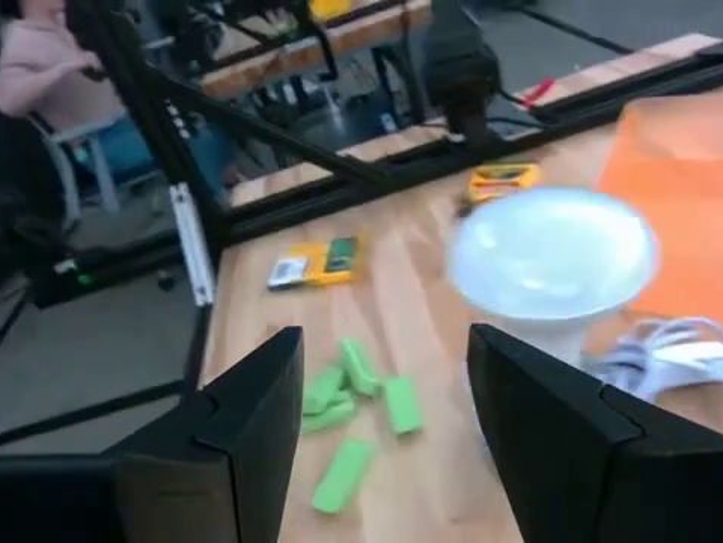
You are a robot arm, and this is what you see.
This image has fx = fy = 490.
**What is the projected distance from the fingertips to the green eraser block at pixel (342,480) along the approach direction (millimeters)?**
171

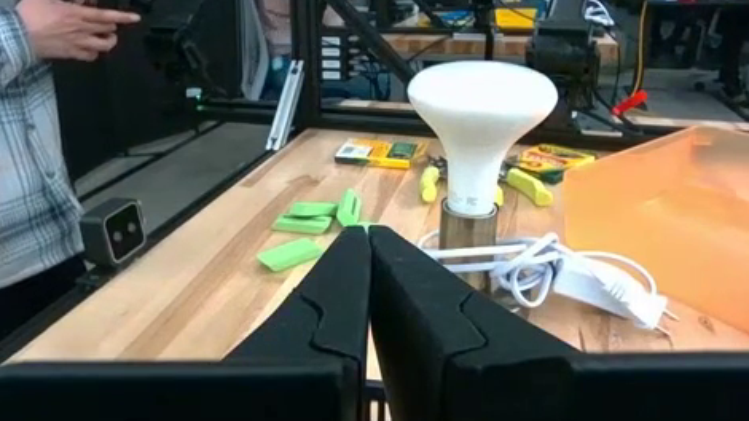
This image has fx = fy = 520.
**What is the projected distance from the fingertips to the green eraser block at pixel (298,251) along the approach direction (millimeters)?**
303

